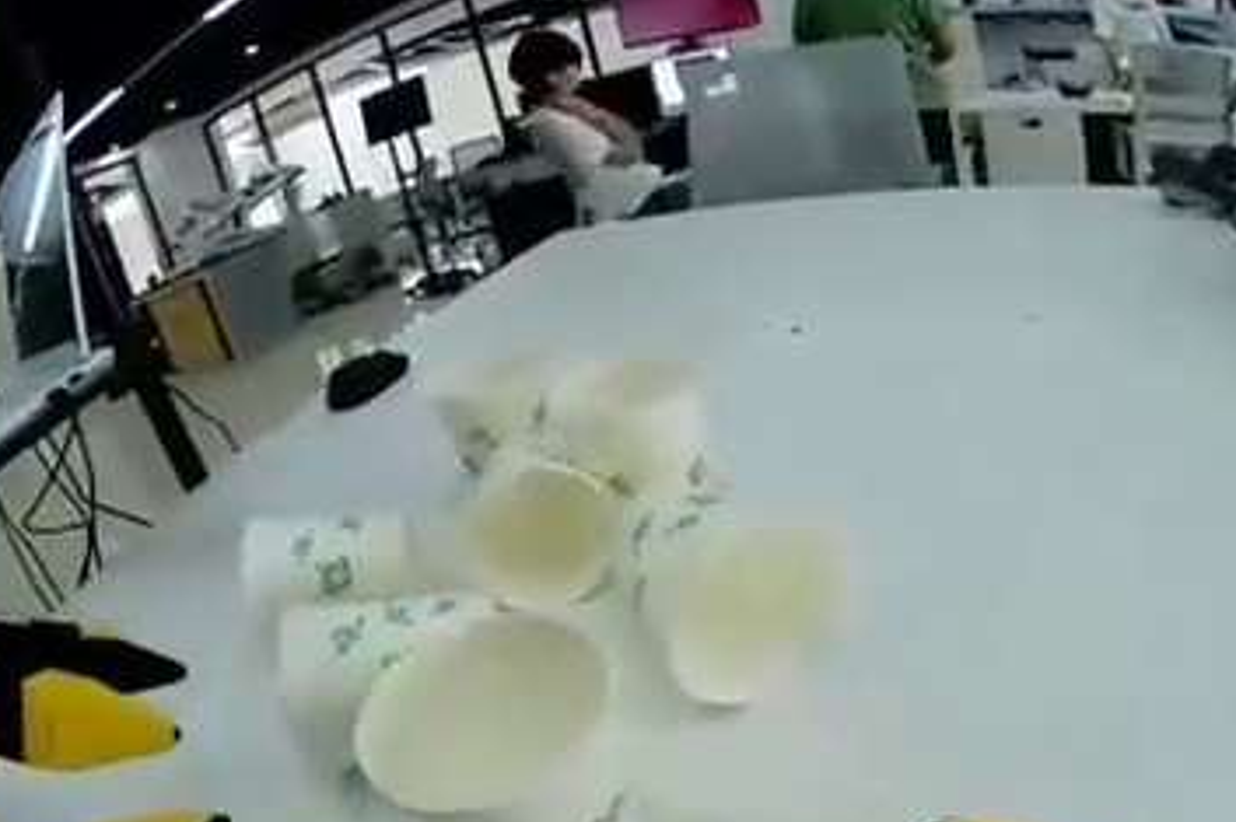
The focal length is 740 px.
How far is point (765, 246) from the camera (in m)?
0.831
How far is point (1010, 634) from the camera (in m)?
0.254
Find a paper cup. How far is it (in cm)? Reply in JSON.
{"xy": [484, 732], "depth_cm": 18.3}
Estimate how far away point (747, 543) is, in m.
0.252
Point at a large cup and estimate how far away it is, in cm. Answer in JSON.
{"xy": [484, 400], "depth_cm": 39.7}
